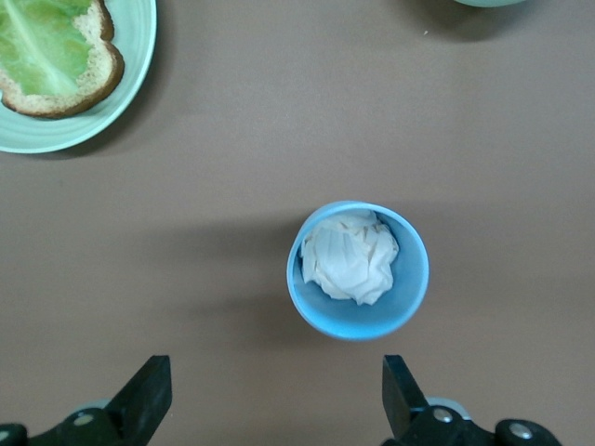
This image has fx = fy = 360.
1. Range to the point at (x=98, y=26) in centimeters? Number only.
25.4
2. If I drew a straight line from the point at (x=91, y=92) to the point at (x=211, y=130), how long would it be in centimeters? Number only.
8.7
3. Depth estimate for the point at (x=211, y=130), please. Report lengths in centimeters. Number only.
28.4
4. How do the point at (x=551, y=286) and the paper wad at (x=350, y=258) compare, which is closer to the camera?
paper wad at (x=350, y=258)
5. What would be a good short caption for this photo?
Gripper above a tabletop with food and dishes
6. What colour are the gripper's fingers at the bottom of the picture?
The gripper's fingers are mostly black.
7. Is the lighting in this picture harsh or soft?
The lighting is fairly soft and dim, with blurry-edged shadows on the surface.
